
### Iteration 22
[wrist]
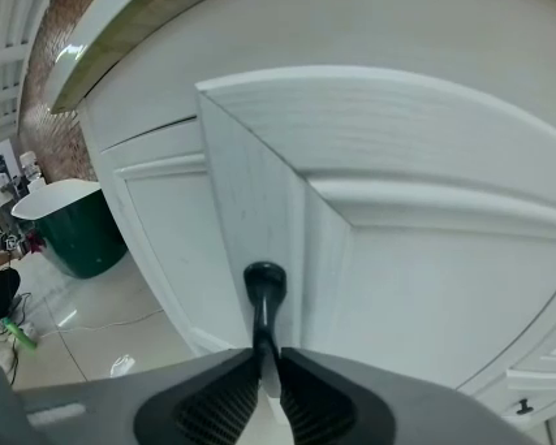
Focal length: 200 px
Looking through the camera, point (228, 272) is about 9.0 inches away.
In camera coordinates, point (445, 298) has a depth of 4.9 inches.
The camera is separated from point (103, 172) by 9.7 inches.
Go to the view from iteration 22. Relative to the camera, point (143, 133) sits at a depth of 7.0 inches.
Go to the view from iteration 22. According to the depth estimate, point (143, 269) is 13.6 inches from the camera.

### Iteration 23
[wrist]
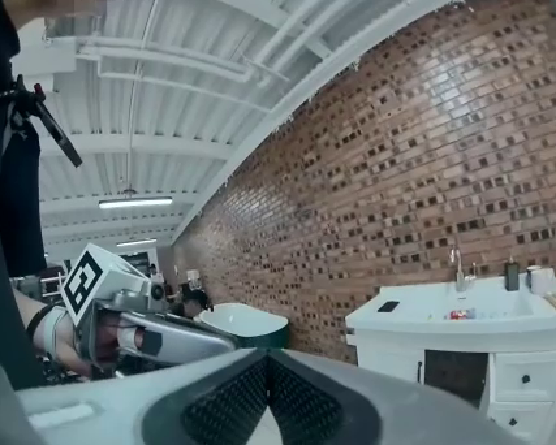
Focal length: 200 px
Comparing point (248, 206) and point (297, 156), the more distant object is point (248, 206).
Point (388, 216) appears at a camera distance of 46.2 inches.
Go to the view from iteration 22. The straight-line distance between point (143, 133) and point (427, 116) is 9.3 inches.
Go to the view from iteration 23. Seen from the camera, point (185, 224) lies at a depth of 174.2 inches.
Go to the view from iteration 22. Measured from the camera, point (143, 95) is 6.0 inches away.
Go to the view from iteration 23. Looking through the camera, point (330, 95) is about 57.4 inches away.
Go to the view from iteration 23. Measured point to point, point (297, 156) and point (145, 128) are 68.8 inches apart.
